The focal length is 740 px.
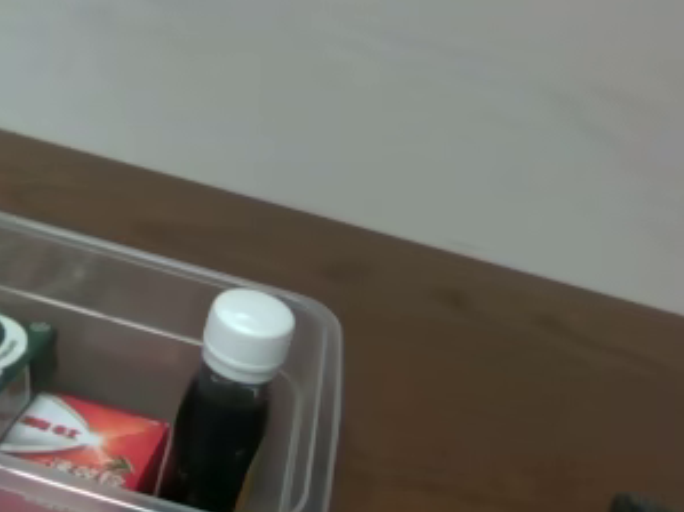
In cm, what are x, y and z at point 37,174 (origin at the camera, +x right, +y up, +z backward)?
(-23.6, 6.4, -55.1)

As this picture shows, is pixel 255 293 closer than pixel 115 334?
Yes

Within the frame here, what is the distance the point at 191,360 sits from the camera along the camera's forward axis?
31.1 cm

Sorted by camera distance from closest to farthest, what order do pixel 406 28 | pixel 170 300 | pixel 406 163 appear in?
pixel 170 300
pixel 406 28
pixel 406 163

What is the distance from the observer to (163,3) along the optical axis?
1.845ft

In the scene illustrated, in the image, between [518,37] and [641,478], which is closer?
[641,478]

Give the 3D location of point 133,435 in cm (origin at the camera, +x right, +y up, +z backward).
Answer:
(-8.4, -7.2, -28.7)

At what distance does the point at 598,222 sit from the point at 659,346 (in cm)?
10.5

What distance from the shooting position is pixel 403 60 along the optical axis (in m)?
0.576

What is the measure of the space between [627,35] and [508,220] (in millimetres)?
157

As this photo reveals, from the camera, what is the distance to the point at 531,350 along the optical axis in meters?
0.530

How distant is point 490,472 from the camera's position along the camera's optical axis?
400 mm

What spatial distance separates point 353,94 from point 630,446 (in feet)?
1.028

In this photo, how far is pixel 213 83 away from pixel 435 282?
233mm

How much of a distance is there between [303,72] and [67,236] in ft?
1.073

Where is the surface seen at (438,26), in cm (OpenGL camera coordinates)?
(6.8, 16.8, -56.4)

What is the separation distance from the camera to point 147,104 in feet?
1.957

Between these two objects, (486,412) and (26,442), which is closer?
(26,442)

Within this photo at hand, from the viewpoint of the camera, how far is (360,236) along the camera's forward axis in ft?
2.027

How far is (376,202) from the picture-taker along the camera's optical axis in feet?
2.050

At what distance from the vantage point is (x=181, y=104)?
0.595 meters

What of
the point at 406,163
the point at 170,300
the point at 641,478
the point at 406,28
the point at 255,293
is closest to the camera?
the point at 255,293

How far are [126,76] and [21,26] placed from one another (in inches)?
3.70
